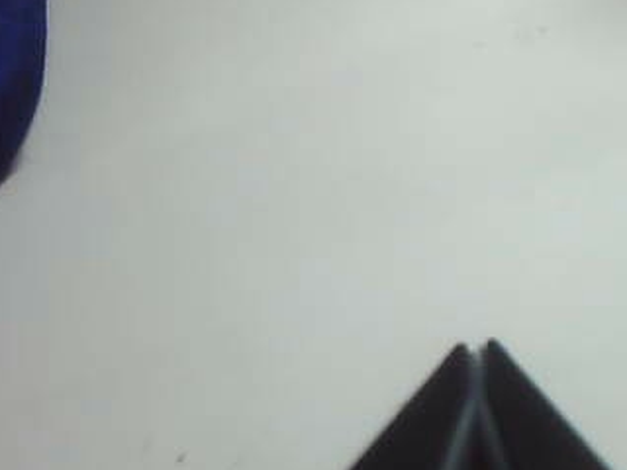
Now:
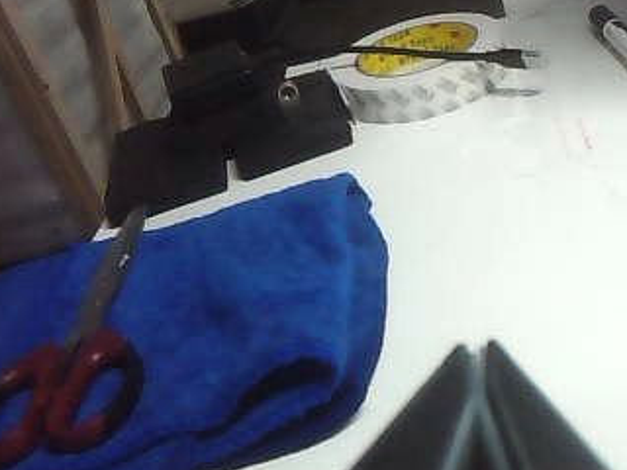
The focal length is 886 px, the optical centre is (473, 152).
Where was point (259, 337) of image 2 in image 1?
out of view
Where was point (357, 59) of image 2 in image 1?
out of view
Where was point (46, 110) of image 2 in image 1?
out of view
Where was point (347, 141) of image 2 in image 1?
out of view
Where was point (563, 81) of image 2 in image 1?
out of view
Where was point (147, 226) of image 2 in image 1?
out of view
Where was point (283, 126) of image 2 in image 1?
out of view
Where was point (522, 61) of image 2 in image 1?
out of view
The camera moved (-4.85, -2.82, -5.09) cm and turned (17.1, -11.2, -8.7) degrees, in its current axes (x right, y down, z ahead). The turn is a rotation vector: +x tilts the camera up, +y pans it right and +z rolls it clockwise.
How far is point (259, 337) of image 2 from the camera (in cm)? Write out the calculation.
In image 1: out of view, so can't triangulate
Depth ≈ 34.2 cm
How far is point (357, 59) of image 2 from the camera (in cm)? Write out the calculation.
In image 1: out of view, so can't triangulate
Depth ≈ 59.5 cm
